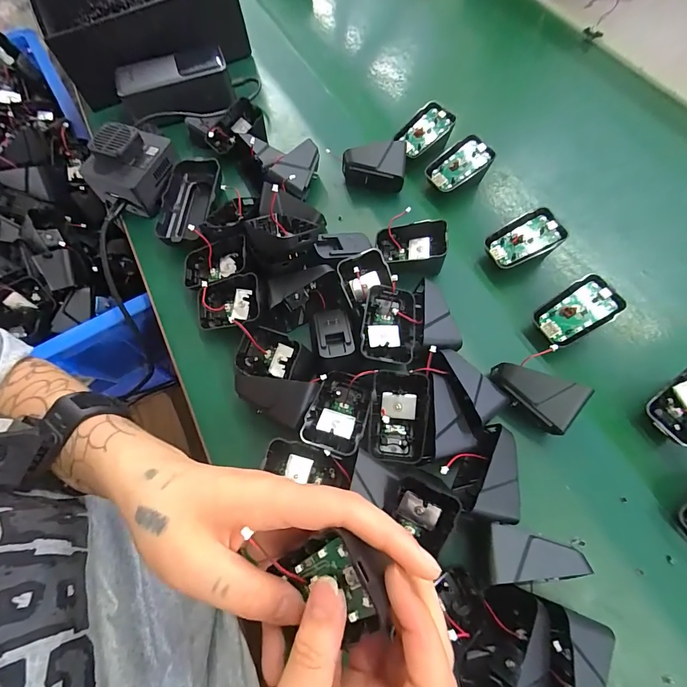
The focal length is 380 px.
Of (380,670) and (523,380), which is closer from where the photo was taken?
(380,670)

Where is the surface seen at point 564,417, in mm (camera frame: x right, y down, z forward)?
(166, 55, 283)

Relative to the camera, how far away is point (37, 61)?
629 mm

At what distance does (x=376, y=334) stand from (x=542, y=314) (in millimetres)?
155

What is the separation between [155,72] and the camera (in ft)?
1.457

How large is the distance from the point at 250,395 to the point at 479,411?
0.177 meters

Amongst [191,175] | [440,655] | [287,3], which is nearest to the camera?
[440,655]

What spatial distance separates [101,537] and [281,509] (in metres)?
0.222

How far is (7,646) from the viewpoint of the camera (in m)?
0.173

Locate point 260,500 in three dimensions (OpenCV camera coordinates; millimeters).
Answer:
(-38, 72, 174)

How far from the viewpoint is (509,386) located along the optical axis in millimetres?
292

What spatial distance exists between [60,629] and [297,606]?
0.127m

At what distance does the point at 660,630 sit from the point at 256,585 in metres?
0.284

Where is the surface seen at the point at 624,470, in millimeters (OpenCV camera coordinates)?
(228, 103, 305)

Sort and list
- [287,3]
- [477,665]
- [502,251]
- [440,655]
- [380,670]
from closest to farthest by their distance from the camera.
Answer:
1. [440,655]
2. [380,670]
3. [477,665]
4. [502,251]
5. [287,3]

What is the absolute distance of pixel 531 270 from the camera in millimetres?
394

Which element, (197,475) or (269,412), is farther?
(269,412)

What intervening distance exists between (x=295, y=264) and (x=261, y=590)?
25.4 cm

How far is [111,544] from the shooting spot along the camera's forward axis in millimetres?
294

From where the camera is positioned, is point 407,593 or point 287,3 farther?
point 287,3

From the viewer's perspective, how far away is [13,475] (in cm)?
20.8

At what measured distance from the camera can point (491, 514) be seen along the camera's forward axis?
0.258 metres

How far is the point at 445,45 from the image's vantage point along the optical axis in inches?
32.19
